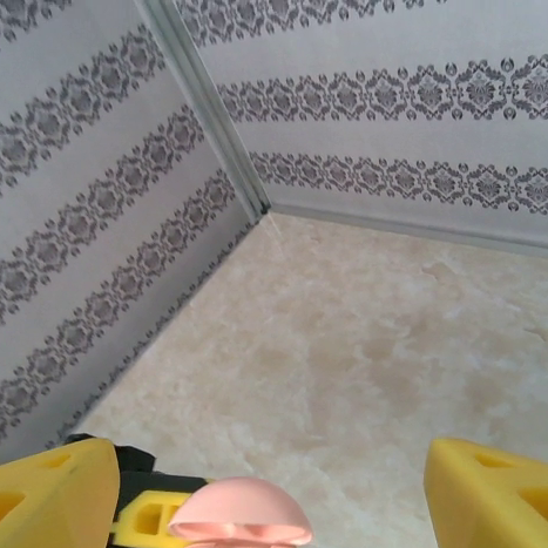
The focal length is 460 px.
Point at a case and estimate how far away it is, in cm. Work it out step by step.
Location: (239, 526)
Opposite edges: (171, 519), (306, 519)
Span in the image = 306 - 171 = 135 px
Real span ≈ 4.4 cm
Distance = focal length × real span / span in the image = 460 × 4.4 / 135 = 15.0 cm
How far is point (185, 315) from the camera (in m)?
0.778
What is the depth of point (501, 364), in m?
0.505
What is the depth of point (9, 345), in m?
0.663
